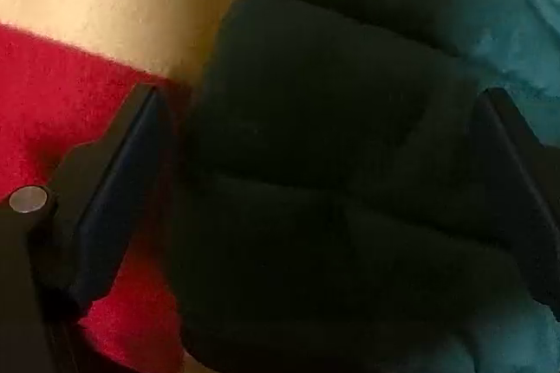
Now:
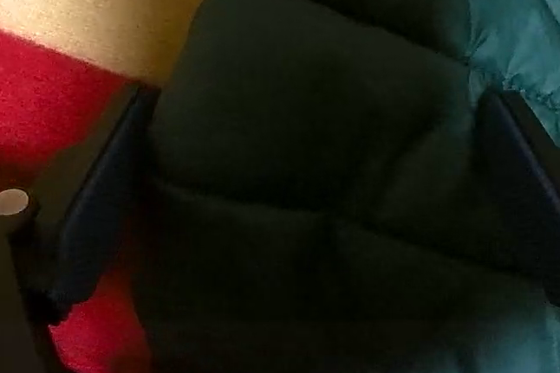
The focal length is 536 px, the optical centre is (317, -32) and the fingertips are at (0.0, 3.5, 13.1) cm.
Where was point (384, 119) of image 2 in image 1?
[387, 110]
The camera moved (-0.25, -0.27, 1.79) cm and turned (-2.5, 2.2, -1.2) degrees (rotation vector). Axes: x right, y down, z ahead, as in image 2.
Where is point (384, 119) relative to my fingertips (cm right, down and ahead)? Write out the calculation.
In image 1: (387, 110)
Lens distortion: small
With the camera's turn undone = (387, 110) rotated by (2.5, -2.2, 1.2) degrees = (363, 86)
Parallax in y = 86 - 119 = -33 px
Pixels from centre = 86 - (-32) = 118 px
Depth = (focal length · move down - pixels from centre · move ahead) / parallax = (536 · (-0.27) - 118 · 1.79) / (-33) = (-144.72 - 211.22) / (-33) = -355.94 / (-33) = 10.8 cm
Right of the camera ≈ 1.4 cm
Down from the camera ≈ 3.2 cm
From the fingertips = (right, down, depth) - fingertips = (1.4, 3.2, 10.8) - (0.0, 3.5, 13.1) = (1.4, -0.3, -2.3) cm
Between the fingers? yes
